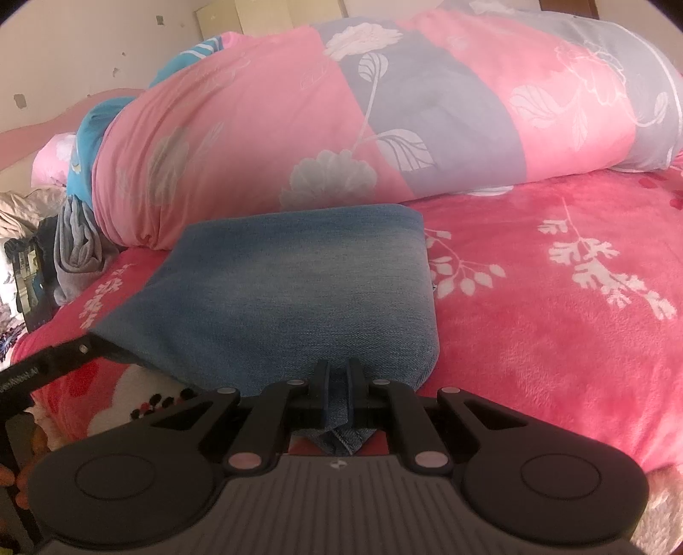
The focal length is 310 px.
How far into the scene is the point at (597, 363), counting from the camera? Around 129 millimeters.
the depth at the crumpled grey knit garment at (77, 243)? Around 421 millimeters.
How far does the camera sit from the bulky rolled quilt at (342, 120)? Around 288 millimeters.
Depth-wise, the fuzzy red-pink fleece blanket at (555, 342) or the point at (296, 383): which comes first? The point at (296, 383).
